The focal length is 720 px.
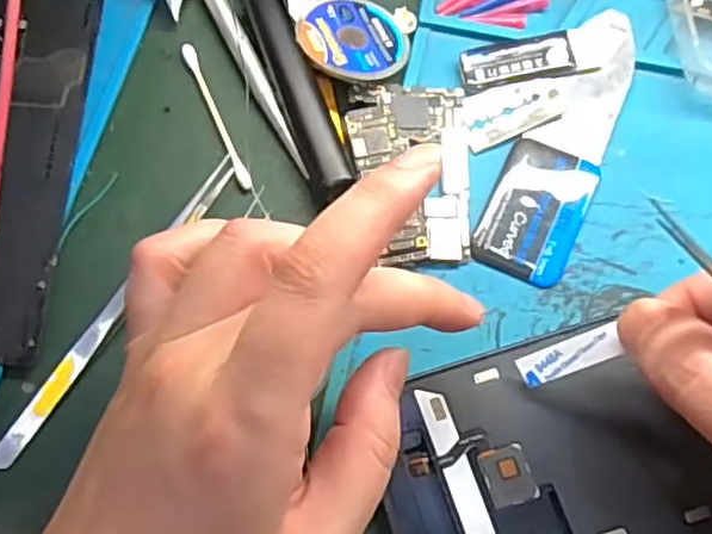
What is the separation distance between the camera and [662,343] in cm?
20.2

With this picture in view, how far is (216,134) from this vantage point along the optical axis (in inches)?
11.37

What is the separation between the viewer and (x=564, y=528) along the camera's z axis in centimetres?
23.2

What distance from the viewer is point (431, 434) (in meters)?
0.240

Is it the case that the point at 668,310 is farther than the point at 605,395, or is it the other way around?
the point at 605,395

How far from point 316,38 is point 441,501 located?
178 mm

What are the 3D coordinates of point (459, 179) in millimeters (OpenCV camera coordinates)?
(39, -33, 278)

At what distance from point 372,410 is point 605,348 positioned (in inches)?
3.19

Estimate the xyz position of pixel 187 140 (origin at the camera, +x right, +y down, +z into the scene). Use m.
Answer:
(-0.068, -0.051, 0.288)

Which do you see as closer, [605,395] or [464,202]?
[605,395]

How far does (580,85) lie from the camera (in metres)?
0.293

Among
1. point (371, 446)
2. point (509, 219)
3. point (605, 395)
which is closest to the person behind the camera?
point (371, 446)

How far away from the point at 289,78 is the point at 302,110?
0.053 feet

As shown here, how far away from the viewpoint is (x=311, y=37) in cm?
28.5

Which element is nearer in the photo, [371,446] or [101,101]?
[371,446]

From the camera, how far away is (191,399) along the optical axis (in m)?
0.168

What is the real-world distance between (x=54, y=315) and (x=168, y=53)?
120mm

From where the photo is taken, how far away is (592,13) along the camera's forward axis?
305 millimetres

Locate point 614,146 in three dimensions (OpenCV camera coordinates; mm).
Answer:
(100, -47, 286)

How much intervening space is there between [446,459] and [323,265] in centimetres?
10.3

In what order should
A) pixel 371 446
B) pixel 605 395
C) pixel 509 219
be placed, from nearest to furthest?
pixel 371 446 < pixel 605 395 < pixel 509 219

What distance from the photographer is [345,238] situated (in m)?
0.169

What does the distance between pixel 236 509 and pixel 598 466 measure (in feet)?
0.422
